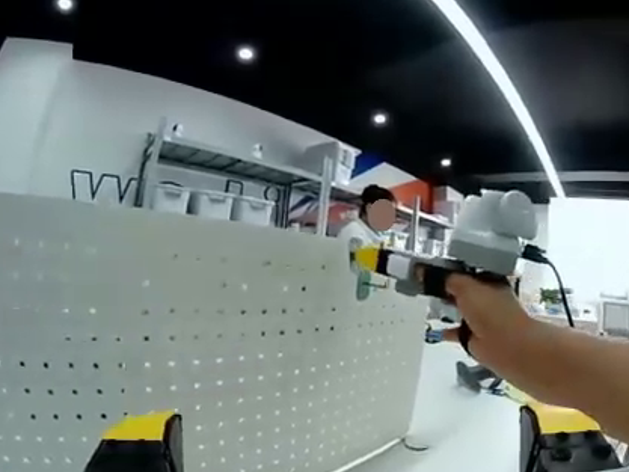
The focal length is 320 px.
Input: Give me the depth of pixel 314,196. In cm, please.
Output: 345.8
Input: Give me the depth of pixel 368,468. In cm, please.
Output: 42.4
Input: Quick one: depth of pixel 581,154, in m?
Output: 3.165
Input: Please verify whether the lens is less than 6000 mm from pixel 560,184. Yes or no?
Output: yes
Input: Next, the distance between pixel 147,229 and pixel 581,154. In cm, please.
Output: 492.6
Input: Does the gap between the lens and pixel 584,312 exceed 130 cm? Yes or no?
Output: yes
